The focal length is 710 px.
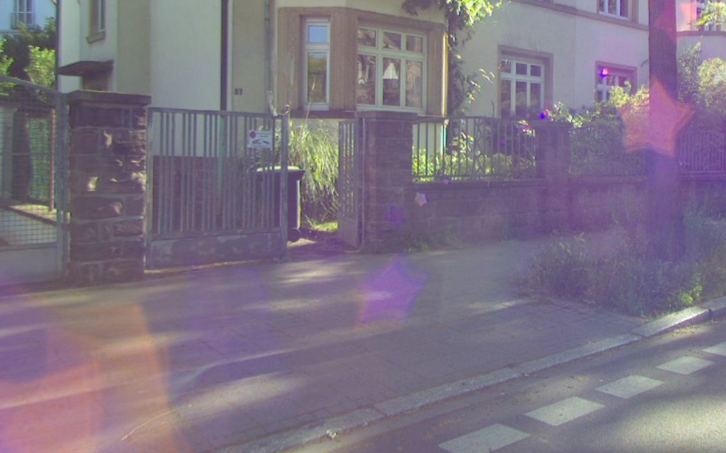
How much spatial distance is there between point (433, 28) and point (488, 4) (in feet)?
9.66

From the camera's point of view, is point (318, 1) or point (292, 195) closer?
point (292, 195)

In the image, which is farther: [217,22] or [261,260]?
[217,22]

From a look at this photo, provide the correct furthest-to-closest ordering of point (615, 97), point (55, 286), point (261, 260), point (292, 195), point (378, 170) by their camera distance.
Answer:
point (615, 97), point (292, 195), point (378, 170), point (261, 260), point (55, 286)

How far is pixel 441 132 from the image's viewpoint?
14.8 metres

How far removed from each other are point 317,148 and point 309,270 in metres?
4.64

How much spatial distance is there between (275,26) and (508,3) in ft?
21.7

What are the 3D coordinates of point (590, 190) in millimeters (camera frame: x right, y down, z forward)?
(3852, -559, 11741)

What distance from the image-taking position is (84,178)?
734cm

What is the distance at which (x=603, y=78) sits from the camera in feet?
65.9

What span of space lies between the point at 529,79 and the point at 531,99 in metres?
0.69

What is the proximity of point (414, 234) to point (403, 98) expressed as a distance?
538 cm

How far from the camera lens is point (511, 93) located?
58.3 ft

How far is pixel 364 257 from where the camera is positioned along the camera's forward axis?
347 inches

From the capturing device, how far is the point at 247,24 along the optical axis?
13497mm

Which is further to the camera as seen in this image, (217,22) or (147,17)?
(147,17)

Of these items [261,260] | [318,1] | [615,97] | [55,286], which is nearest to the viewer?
[55,286]

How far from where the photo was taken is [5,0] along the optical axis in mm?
56424

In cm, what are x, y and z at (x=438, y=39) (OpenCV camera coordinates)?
(155, -372, 1448)

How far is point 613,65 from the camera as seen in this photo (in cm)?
1993

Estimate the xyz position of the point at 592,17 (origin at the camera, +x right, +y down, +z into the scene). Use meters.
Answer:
(6.47, -5.67, 19.13)

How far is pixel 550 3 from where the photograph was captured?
18142 mm

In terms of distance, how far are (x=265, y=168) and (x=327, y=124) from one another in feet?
10.2
